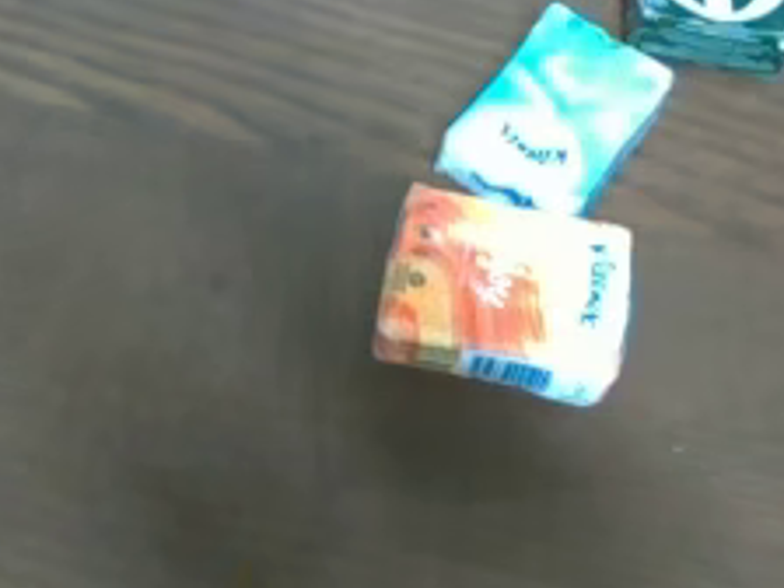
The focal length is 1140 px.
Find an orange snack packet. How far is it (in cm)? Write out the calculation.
Location: (502, 309)
Opposite edges: (386, 270), (625, 321)
Span in the image = sqrt((625 - 386)^2 + (321 - 270)^2) = 244 px
Real span: about 7.5 cm
Distance from the camera = focal length * real span / span in the image = 1140 * 7.5 / 244 = 35.0 cm
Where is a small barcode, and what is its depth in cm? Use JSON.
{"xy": [526, 376], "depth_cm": 34.7}
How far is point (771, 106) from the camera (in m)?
0.437
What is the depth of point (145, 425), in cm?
33.4
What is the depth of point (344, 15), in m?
0.418
